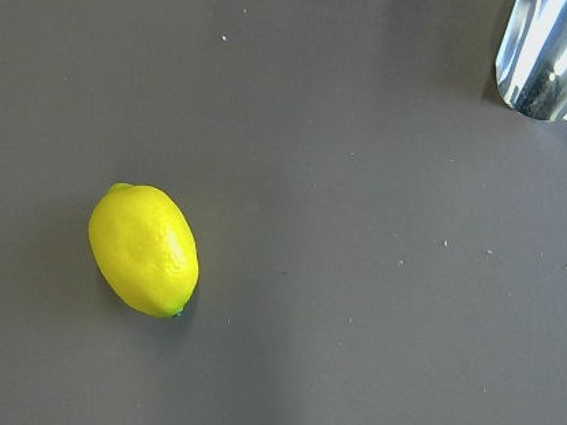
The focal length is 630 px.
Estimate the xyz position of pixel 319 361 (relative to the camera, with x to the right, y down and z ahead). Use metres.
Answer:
(0.024, 0.102, 0.433)

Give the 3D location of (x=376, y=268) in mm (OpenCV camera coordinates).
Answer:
(63, 38, 432)

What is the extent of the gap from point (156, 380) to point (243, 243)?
0.376 ft

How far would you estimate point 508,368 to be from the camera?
42.3 cm

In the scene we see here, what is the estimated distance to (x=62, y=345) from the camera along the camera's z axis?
44.7 centimetres

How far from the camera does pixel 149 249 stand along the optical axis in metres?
0.383

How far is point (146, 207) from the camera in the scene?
390mm

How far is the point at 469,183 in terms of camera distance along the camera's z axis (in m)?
0.429

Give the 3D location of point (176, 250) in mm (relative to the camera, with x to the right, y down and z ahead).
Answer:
(-66, 24, 389)

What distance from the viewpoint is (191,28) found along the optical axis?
0.446 m

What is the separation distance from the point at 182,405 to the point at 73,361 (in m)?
0.084

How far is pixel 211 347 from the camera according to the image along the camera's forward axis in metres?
0.438

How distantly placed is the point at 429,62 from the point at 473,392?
0.739 feet

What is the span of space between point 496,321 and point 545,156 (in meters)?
0.115

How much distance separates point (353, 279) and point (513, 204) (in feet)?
0.387

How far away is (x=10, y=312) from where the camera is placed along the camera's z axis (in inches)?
17.72

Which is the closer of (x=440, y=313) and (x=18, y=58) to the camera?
(x=440, y=313)

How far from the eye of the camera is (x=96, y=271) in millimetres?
446

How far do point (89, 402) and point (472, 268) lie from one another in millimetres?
283
